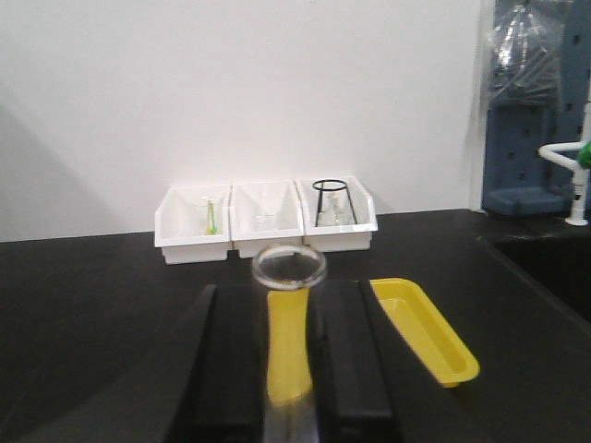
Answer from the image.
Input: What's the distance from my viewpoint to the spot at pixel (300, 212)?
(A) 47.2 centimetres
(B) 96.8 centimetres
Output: B
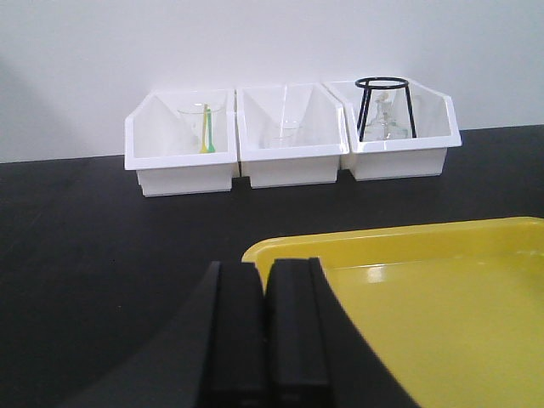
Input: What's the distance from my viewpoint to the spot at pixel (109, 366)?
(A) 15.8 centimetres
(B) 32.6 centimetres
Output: B
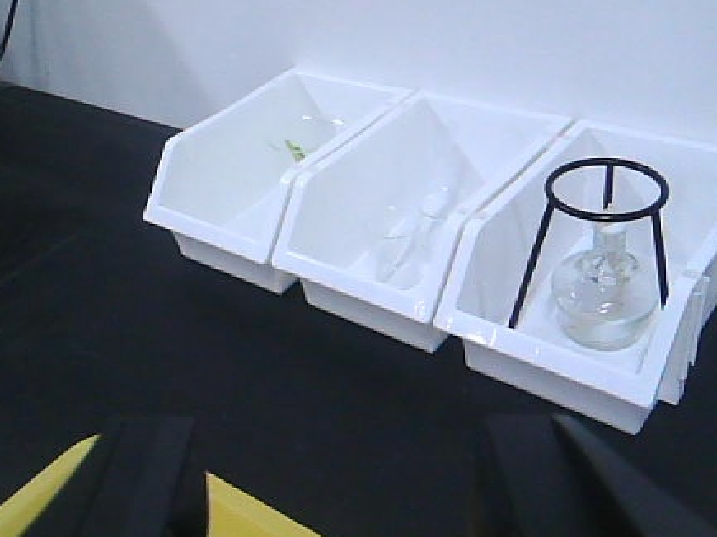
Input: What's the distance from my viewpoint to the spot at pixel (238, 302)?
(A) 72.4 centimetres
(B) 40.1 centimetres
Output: A
